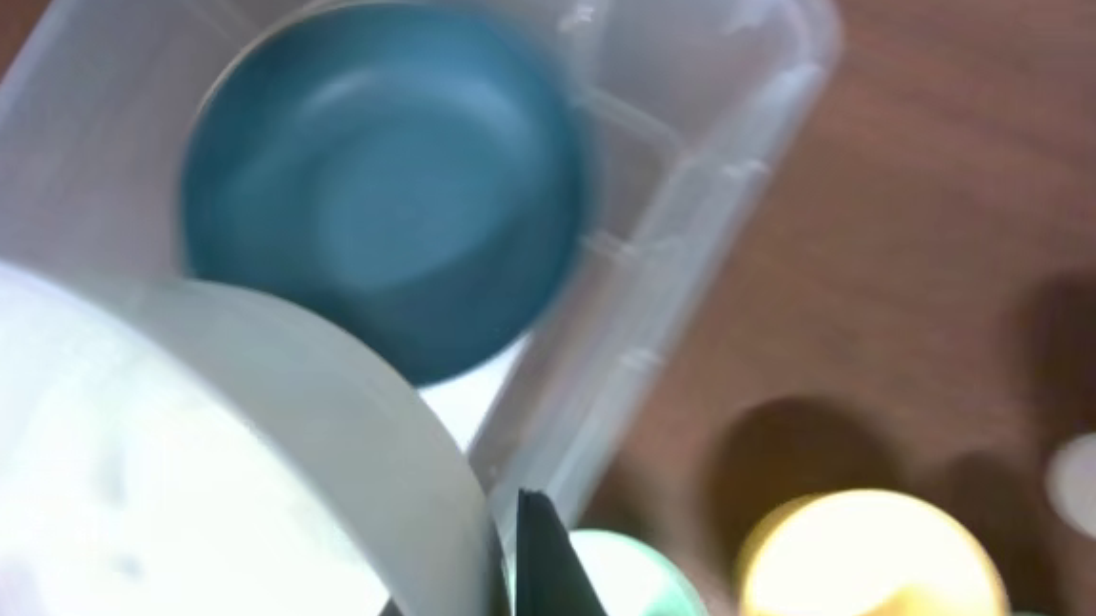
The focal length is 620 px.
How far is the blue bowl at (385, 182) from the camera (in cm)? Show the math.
Real size ≈ 20.6 cm
Edges: (219, 84), (573, 259)
Size in the image = √((573 − 219)² + (259 − 84)²) = 395 px
Distance from the camera = focal length × real size / size in the image = 620 × 20.6 / 395 = 32.3 cm
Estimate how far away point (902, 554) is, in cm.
33.6
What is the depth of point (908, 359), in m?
0.352
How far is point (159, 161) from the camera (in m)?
0.381
